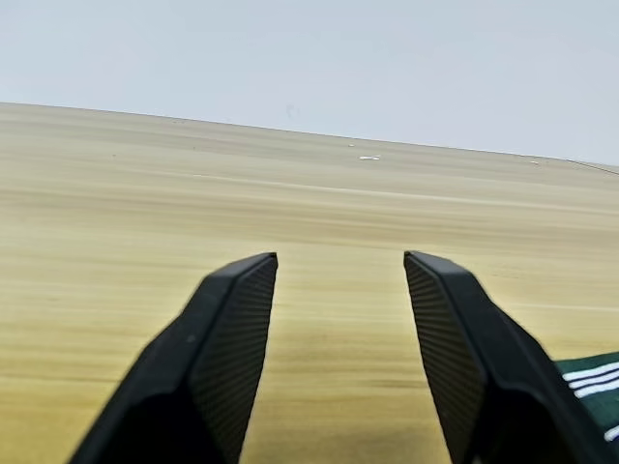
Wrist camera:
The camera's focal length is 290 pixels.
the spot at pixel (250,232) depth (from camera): 22.4 cm
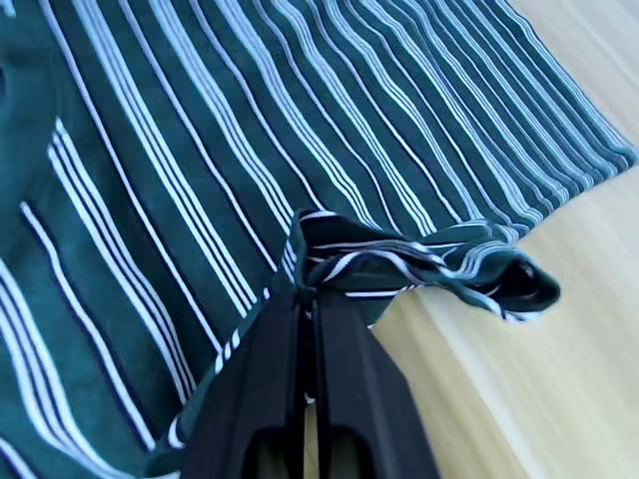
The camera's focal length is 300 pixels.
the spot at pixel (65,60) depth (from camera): 14.4 cm
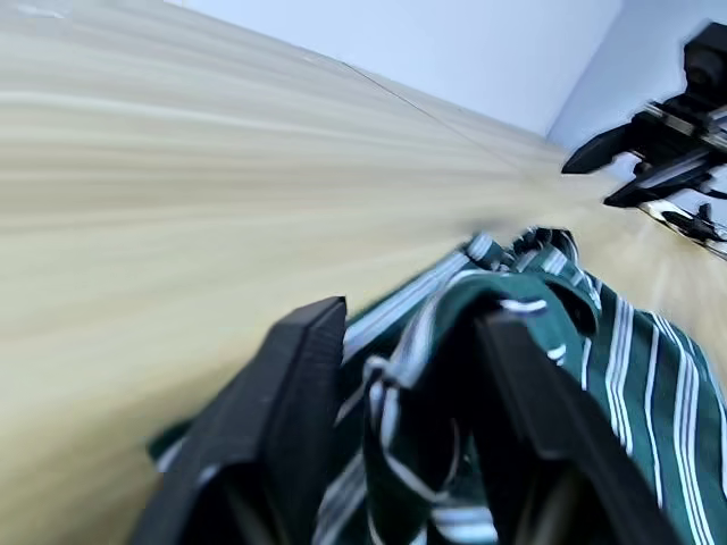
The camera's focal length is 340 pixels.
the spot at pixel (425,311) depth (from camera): 8.3 cm
